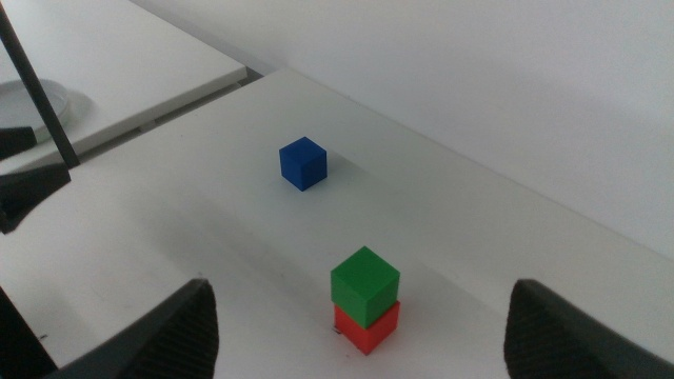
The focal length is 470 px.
Query: If this scene were split into depth-ordered layers for compositing, would the layer for the blue cube at <302, 154> sit above the layer for the green cube at <363, 278>?
Result: no
Query: Starting from the middle of the photo, should the arm slide left or right to touch the round white plate at <19, 115>?
Result: left
